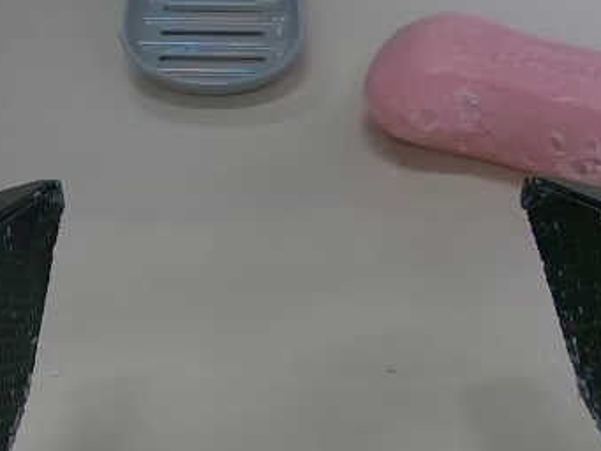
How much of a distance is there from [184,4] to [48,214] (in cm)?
12.4

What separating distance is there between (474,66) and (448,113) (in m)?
0.013

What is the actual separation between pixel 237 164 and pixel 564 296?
0.095 m

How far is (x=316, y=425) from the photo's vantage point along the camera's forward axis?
0.403 ft

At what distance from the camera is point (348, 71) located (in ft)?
0.662

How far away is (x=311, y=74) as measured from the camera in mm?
201

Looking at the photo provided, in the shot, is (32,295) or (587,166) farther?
(587,166)

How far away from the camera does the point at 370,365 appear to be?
0.430 ft

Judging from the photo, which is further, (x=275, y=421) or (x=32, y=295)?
(x=275, y=421)

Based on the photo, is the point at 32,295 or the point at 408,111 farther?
the point at 408,111

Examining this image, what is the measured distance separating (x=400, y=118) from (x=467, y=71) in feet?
0.063

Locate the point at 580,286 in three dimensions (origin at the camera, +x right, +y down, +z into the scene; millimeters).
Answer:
(36, 8, 94)

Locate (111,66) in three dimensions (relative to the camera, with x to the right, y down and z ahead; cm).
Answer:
(-5.6, -4.7, 19.7)

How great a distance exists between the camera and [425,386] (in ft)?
0.419

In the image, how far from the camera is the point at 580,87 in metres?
0.163

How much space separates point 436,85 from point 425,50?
1.0 cm

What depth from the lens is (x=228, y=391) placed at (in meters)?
0.125

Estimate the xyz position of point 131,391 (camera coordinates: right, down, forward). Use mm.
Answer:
(-29, 29, 120)

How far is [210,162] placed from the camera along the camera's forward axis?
17.3 cm

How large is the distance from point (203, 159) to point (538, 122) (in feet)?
0.265

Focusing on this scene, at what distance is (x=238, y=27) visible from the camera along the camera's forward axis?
0.649 ft
